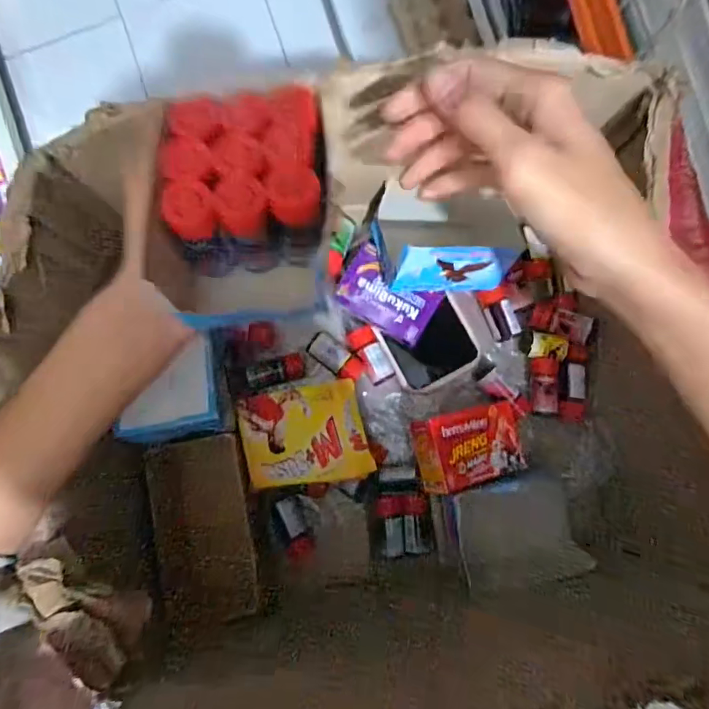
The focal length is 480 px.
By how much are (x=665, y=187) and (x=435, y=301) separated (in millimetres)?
182

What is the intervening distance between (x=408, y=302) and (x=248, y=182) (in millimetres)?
223

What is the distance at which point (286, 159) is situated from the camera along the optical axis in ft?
0.731

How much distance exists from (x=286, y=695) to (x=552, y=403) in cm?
32.4

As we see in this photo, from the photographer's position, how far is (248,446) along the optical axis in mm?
391

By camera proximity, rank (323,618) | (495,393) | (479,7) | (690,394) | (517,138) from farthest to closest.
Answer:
1. (479,7)
2. (495,393)
3. (323,618)
4. (690,394)
5. (517,138)

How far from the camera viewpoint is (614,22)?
1.164 ft

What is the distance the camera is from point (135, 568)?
31.7 centimetres

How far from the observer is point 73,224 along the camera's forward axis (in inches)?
11.50

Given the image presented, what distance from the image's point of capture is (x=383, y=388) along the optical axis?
0.441 meters

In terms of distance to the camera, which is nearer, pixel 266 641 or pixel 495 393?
pixel 266 641

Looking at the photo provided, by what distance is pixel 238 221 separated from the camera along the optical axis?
0.222 meters

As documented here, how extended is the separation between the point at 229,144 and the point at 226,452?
234 mm

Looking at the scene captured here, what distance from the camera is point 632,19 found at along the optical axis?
347 millimetres

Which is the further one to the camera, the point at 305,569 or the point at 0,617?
the point at 305,569

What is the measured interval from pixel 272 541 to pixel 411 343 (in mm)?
205

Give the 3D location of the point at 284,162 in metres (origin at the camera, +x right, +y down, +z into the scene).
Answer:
(-0.033, -0.090, 0.223)

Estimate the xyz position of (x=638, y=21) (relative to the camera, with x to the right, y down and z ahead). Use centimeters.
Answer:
(20.3, -23.7, 34.3)

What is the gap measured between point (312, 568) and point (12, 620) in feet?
0.705

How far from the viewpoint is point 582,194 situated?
7.73 inches

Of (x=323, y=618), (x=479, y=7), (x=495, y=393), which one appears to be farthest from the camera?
(x=479, y=7)

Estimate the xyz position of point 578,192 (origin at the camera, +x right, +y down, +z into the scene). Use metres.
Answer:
(0.091, -0.066, 0.196)

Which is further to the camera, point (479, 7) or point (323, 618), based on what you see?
point (479, 7)
